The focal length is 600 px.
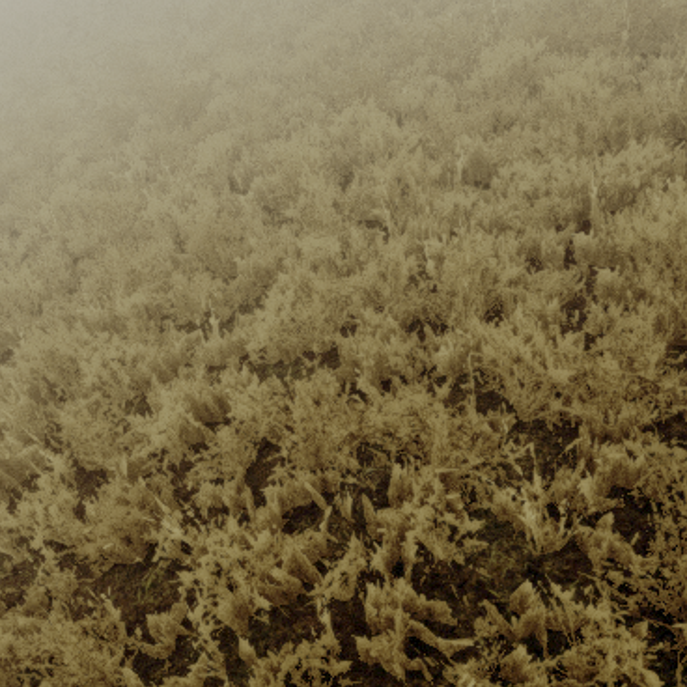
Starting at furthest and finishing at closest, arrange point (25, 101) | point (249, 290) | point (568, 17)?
point (25, 101) > point (568, 17) > point (249, 290)

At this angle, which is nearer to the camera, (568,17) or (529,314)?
(529,314)

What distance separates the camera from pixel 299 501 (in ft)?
12.2

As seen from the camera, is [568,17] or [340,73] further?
[340,73]

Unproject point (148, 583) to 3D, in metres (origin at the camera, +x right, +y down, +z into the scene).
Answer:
(-1.20, 1.47, 3.49)

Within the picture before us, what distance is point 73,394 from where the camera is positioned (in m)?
4.72

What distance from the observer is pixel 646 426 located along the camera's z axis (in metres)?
3.79

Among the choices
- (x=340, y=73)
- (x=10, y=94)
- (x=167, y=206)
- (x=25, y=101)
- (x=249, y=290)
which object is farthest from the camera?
(x=10, y=94)

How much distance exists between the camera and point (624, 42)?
7.08m

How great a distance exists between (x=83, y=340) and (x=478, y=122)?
440 centimetres

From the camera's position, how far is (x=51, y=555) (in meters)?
3.42

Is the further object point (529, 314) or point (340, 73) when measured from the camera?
point (340, 73)

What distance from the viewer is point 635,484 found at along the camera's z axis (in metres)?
3.22

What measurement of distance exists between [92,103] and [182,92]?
9.79 ft

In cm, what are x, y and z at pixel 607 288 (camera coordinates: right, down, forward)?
(180, -38, 452)

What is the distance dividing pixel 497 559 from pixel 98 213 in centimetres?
501

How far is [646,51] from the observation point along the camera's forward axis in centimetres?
736

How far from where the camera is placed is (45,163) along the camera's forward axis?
864cm

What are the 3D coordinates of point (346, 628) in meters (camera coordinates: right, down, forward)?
(0.00, 1.49, 3.14)

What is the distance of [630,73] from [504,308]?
13.2 ft

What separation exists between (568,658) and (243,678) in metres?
1.55

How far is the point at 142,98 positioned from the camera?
9772 millimetres

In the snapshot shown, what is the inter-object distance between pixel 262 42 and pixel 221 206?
596 centimetres
